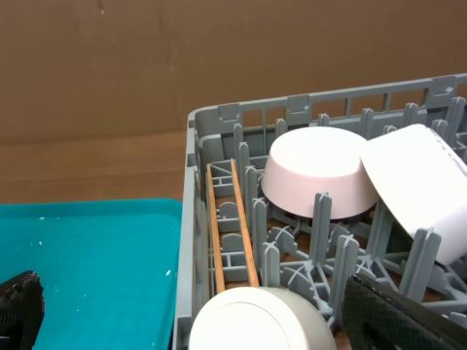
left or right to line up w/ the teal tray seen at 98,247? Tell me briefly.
Left.

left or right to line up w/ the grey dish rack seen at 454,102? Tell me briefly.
Right.

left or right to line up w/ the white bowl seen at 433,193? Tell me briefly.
Right.

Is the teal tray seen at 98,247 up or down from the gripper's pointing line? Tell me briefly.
Shift down.

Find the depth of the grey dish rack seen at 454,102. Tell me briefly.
I'd estimate 0.382 meters.

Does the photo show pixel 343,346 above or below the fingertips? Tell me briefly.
In the photo, pixel 343,346 is below the fingertips.

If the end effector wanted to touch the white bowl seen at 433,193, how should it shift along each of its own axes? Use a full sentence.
Go 0.167 meters to the right, 0.032 meters down and 0.121 meters forward.

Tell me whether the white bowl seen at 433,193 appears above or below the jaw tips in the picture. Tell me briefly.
In the picture, the white bowl seen at 433,193 is above the jaw tips.

